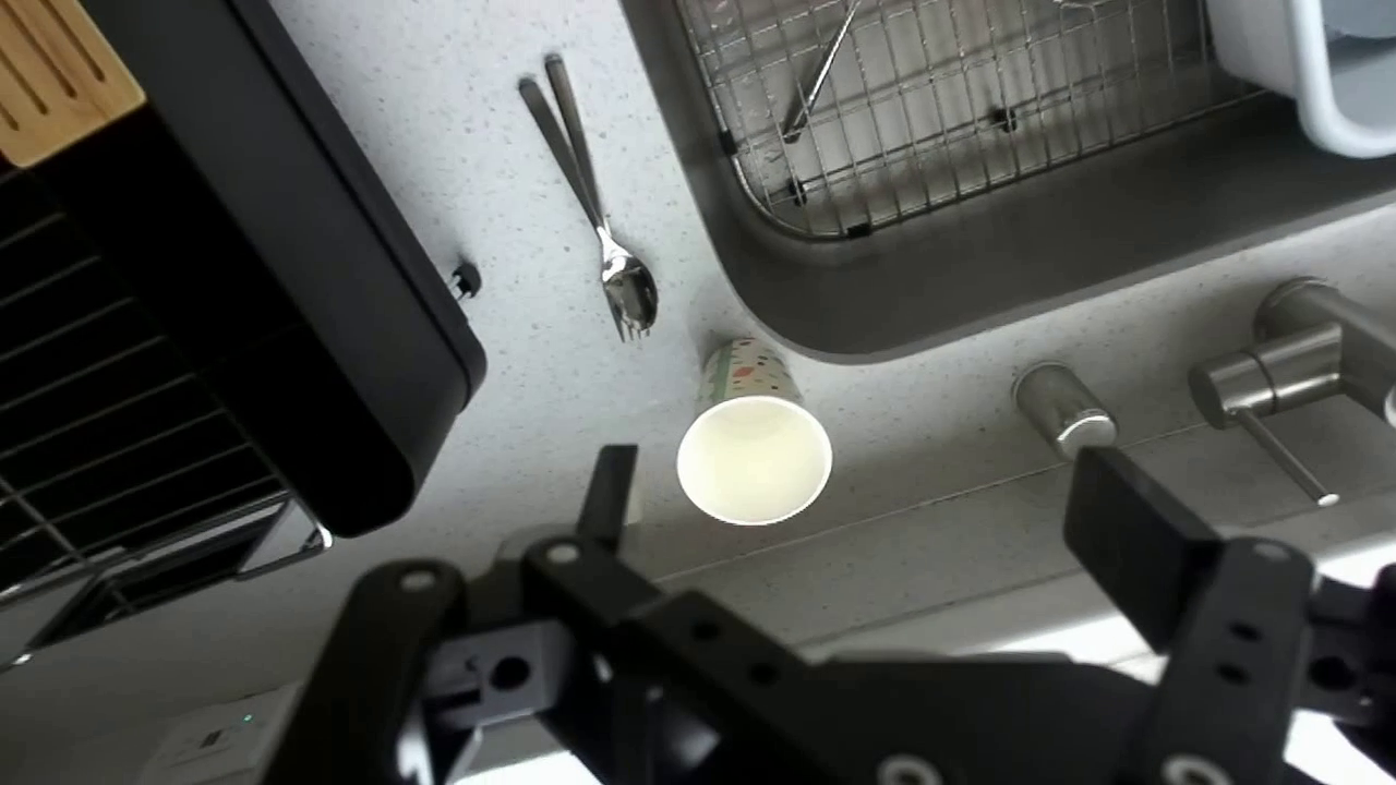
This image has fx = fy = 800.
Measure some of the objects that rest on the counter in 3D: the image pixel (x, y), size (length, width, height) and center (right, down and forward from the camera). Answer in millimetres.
- paper cup: [751, 454]; [87, 84, 109]; [33, 14, 509] mm
- metal fork: [629, 289]; [165, 31, 28]; [-65, -113, 487] mm

